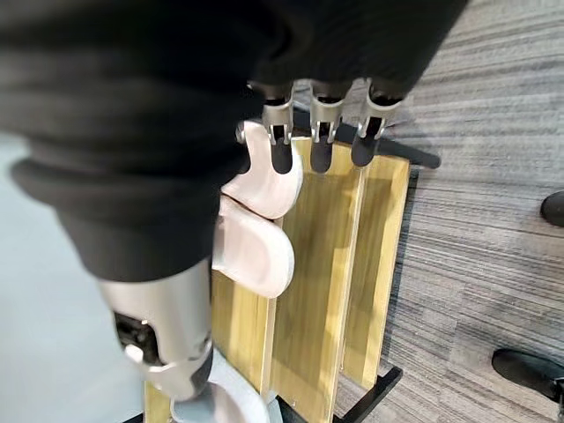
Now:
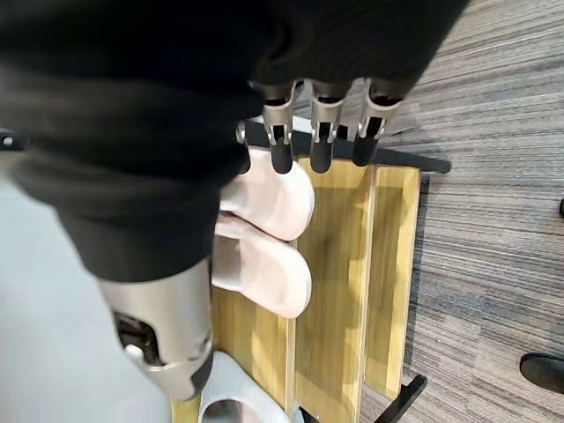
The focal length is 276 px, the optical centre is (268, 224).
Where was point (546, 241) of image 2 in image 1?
[525, 239]
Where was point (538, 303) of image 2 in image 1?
[513, 300]
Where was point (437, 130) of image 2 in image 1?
[429, 125]
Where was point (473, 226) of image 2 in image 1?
[457, 222]
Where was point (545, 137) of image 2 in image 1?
[534, 137]
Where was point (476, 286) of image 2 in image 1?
[455, 282]
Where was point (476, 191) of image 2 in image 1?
[462, 188]
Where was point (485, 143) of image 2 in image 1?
[475, 140]
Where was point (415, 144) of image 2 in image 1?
[407, 138]
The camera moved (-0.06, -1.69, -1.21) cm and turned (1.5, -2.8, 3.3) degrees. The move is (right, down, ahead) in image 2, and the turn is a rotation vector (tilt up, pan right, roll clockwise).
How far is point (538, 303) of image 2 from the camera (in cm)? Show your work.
Match in image 1: (513, 300)
Lens distortion: small
With the camera's turn undone = (513, 300) rotated by (-1.5, 2.8, -3.3) degrees = (545, 296)
Disparity in x = 545 - 538 = 7 px, too small to triangulate
Depth: about 52.3 cm
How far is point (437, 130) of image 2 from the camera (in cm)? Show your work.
Match in image 1: (429, 125)
Lens distortion: small
With the camera's turn undone = (429, 125) rotated by (-1.5, 2.8, -3.3) degrees = (440, 121)
Disparity in y = 121 - 130 = -9 px, too small to triangulate
Depth: about 62.5 cm
